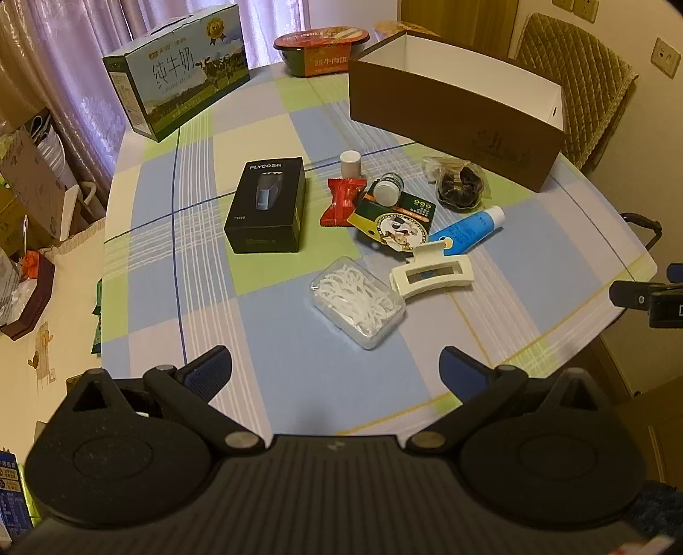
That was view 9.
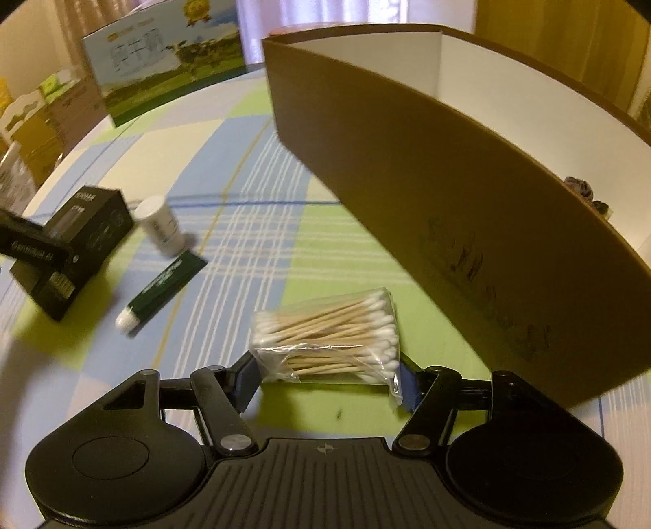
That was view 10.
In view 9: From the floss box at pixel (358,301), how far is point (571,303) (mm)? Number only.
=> 263
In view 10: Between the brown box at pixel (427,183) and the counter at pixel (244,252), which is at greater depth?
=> counter
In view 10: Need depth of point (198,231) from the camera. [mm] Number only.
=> 237
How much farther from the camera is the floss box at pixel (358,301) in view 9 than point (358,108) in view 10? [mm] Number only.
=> 151
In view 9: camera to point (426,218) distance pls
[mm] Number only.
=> 376
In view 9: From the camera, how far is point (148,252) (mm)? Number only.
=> 379
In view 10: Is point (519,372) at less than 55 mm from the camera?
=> no
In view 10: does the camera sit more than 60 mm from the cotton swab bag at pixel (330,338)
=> yes
